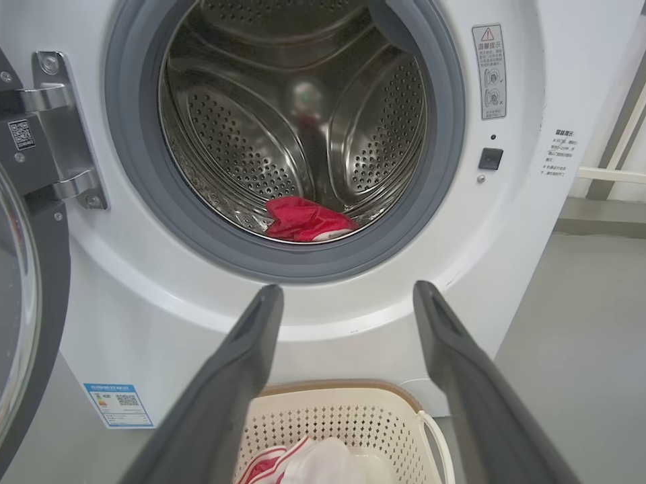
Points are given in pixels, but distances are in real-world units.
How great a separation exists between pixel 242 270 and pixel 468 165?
27.5 cm

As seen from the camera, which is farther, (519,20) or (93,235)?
(93,235)

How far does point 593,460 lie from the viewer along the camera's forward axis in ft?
1.583

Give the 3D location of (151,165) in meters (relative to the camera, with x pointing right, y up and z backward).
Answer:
(-0.163, 0.073, -0.335)

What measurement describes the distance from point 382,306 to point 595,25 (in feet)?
1.155

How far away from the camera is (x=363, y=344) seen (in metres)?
0.431

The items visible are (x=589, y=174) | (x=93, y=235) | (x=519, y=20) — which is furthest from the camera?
(x=589, y=174)

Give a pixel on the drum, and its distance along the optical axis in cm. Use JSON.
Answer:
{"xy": [231, 135], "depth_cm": 67.7}

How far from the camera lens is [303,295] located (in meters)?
0.412

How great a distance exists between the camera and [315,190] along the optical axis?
2.350 feet

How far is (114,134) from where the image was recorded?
31.8 centimetres

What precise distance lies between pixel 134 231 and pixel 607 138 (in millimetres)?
1721

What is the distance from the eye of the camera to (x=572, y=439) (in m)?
0.515

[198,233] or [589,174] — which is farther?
[589,174]

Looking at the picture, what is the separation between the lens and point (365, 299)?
0.416m

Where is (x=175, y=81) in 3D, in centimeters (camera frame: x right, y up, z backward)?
(-26.2, 28.8, -62.6)

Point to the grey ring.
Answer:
(130, 135)

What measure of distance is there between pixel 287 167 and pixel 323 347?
0.402m

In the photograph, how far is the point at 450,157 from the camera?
32.7 centimetres
